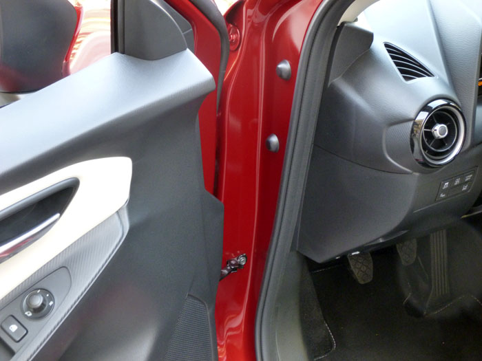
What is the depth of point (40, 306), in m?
0.820
